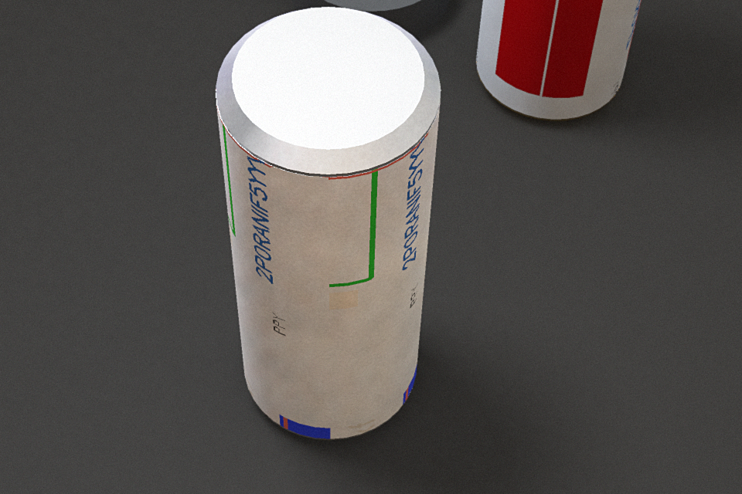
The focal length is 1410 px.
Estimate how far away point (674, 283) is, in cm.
45.9
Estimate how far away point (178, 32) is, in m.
0.522
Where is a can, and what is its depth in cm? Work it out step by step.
Location: (328, 213)
Endpoints: (229, 223), (429, 223)
Apparent size = 429 − 229 = 200 px
True size ≈ 5.1 cm
Depth = focal length × true size / apparent size = 1410 × 5.1 / 200 = 36.0 cm
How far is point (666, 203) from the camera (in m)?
0.479
